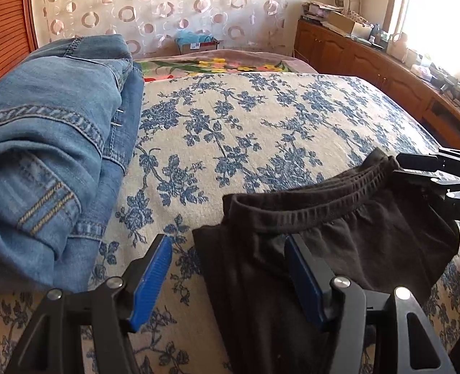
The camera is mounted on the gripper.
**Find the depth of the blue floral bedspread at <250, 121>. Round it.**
25 cm

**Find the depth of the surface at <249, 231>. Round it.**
14 cm

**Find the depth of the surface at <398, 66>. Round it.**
95 cm

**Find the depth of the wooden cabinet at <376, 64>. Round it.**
111 cm

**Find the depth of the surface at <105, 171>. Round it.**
15 cm

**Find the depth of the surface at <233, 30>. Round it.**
163 cm

